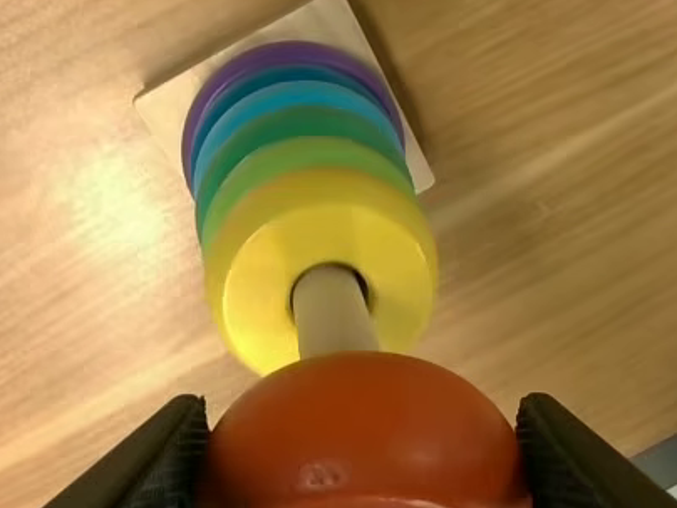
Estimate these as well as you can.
Measured from the camera, the closer of the spot at (66,91) and the spot at (139,327) is the spot at (66,91).
Of the two, the peg seen at (334,316) and the spot at (185,138), the farther is the spot at (185,138).
Along the camera's viewing axis, the spot at (423,129) is 26.7 cm out.
